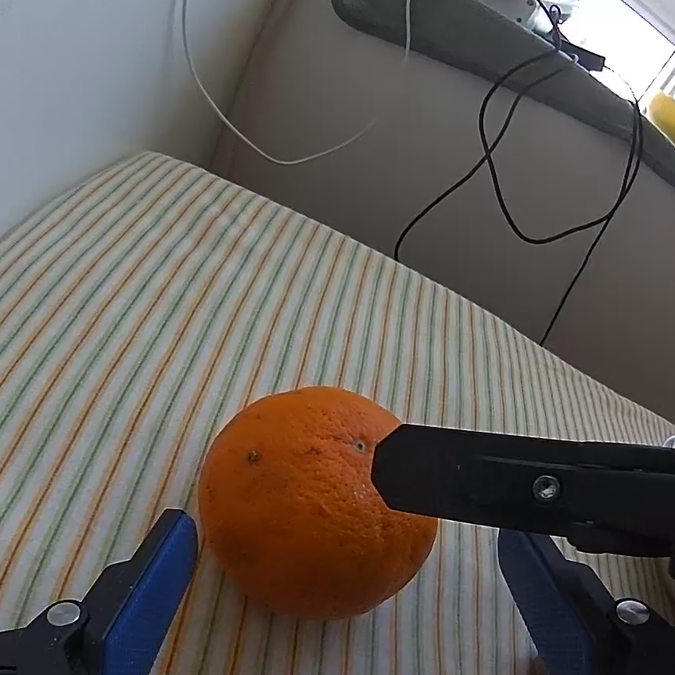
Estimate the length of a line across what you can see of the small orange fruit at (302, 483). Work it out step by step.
Real size ≈ 6.6 cm
Endpoints: (269, 396), (352, 615)
Apparent size = √((352 − 269)² + (615 − 396)²) = 234 px
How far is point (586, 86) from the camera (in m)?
0.340
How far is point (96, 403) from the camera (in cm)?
15.5
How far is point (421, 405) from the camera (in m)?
0.232
